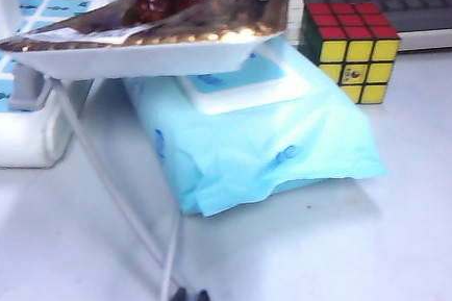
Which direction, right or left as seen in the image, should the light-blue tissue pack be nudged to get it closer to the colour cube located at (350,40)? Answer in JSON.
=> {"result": "right"}
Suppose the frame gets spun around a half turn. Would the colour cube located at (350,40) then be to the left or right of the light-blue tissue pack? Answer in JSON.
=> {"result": "left"}
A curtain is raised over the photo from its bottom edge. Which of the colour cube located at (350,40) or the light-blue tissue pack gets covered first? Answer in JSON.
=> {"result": "the light-blue tissue pack"}
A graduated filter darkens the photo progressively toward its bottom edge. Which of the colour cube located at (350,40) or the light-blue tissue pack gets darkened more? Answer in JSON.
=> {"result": "the light-blue tissue pack"}
